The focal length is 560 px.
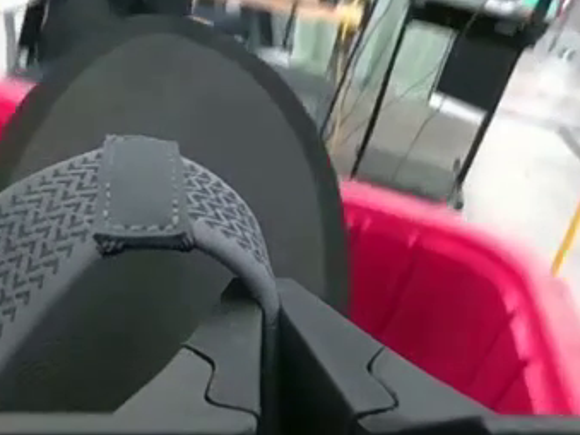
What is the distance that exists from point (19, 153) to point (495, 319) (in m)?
0.212

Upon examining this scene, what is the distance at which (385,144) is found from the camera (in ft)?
10.334

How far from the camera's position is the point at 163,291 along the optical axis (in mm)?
119

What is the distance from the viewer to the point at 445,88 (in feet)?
9.755

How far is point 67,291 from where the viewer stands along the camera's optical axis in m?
0.098

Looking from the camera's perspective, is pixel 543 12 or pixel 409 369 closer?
pixel 409 369

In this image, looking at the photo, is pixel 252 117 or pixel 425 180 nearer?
pixel 252 117

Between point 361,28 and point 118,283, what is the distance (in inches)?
102.33

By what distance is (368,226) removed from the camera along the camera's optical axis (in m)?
0.293

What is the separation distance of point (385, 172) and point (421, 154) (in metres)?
0.514

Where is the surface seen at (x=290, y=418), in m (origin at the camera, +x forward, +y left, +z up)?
(0.089, 0.000, -0.032)

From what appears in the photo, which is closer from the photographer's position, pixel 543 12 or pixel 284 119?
pixel 284 119

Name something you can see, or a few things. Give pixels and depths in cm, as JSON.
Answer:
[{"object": "black thong flip-flop", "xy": [156, 117], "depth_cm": 17.0}]

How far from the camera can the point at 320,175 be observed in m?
0.182

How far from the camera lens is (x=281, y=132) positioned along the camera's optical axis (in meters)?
0.180

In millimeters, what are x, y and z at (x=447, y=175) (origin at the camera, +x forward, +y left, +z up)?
(2954, -786, 216)

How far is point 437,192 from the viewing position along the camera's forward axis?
2756mm

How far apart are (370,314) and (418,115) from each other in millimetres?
3479
